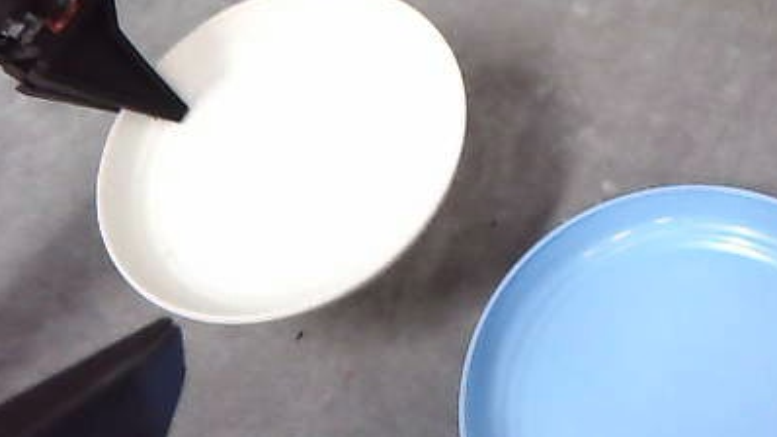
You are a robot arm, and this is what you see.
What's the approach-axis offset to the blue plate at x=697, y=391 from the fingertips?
The blue plate at x=697, y=391 is 21.9 cm ahead.
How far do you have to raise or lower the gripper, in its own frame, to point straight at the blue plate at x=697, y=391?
The up/down offset of the blue plate at x=697, y=391 from the tool axis, in the tool frame, is 17.6 cm down.
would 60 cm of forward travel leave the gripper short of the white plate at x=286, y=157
no
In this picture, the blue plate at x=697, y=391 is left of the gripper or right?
The answer is right.
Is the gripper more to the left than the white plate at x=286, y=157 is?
no
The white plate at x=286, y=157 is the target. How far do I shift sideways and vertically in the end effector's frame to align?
Go 11.7 cm to the left and 10.9 cm down.
